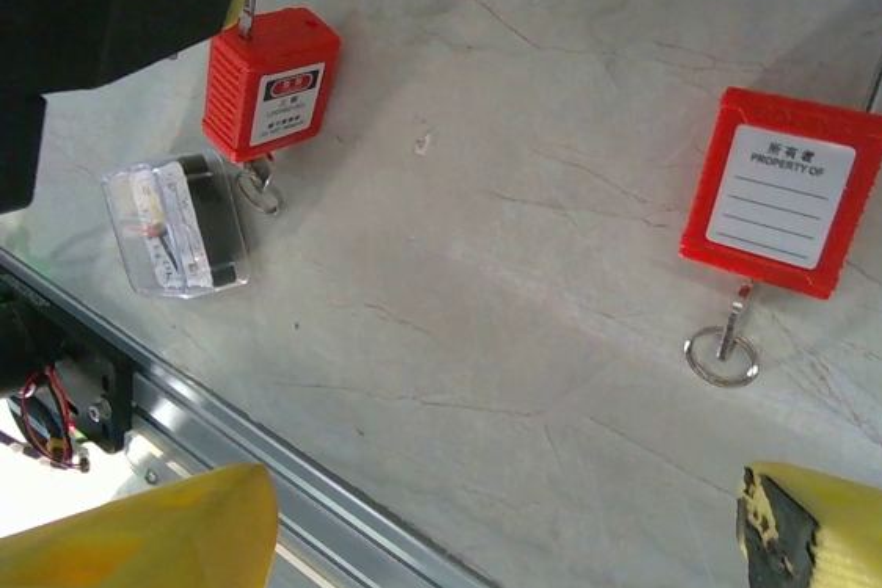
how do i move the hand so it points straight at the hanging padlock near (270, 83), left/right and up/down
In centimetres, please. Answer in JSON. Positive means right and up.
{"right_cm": -7.6, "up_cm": 3.7}
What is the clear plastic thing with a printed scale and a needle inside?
It looks like a small analog panel meter.
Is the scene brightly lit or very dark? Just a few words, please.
Fairly bright, with soft shadows
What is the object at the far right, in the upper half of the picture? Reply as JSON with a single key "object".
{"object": "red safety padlock"}
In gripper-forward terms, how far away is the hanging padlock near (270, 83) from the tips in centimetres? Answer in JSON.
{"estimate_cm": 13.9}
